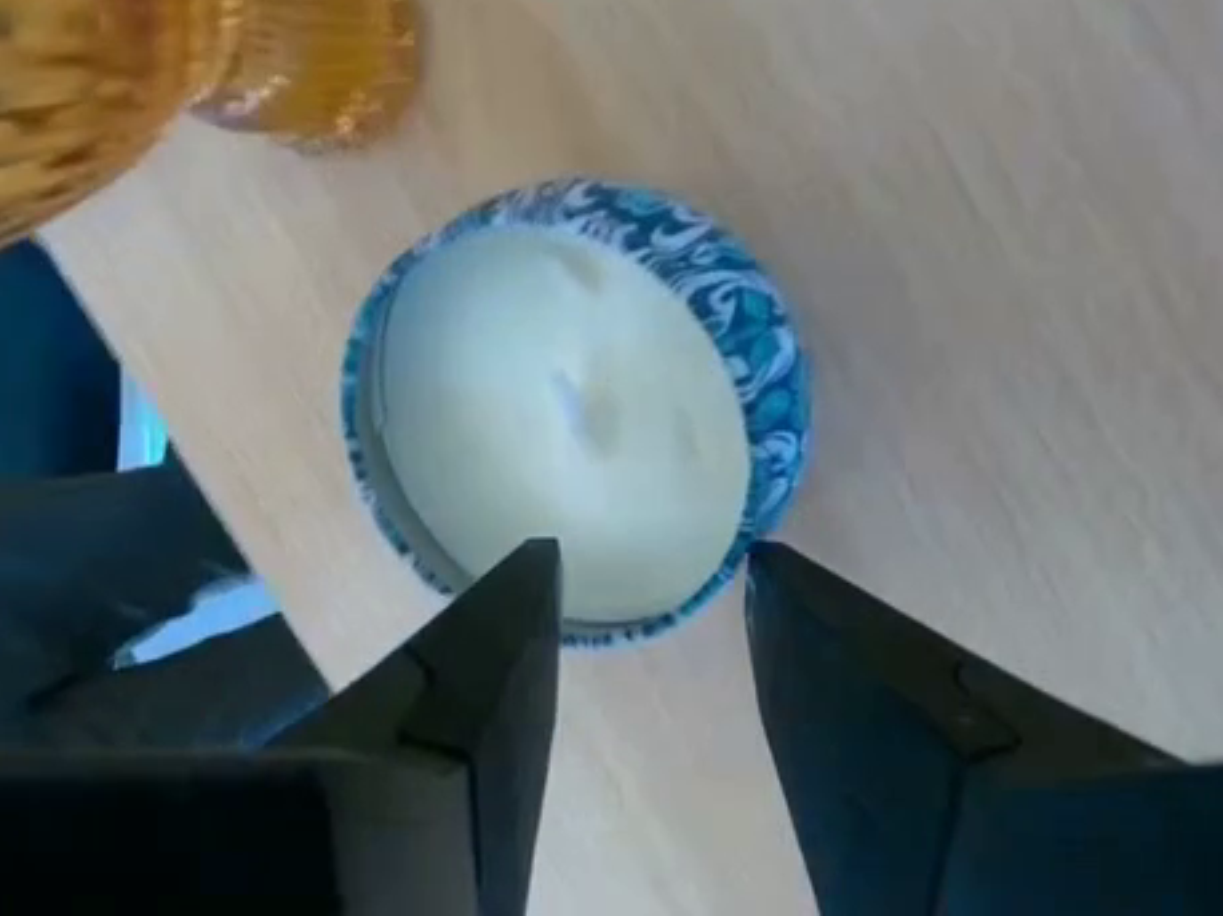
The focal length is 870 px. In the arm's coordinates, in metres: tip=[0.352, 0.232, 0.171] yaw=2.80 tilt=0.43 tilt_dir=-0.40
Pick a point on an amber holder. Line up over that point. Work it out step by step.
Amber holder: pixel (25, 76)
Spot straight below the gripper: (736, 483)
Error right in the picture ~ -0.051 m
Error up in the picture ~ 0.058 m
Picture right, in the arm's axes = (cos(yaw), sin(yaw)) = (cos(2.80), sin(2.80)) = (-0.942, 0.335)
Picture up, in the arm's axes = (-sin(yaw), cos(yaw)) = (-0.335, -0.942)
Move = error right * picture right + error up * picture up = -0.051 * (-0.942, 0.335) + 0.058 * (-0.335, -0.942) = (0.029, -0.072) m
Target = tip + move = (0.352, 0.232) + (0.029, -0.072) = (0.381, 0.160) m
Distance to move = sqrt(0.029**2 + (-0.072)**2) = 0.078 m
Lined up before the move (within 0.02 m)? 0.078 >= 0.02, so no
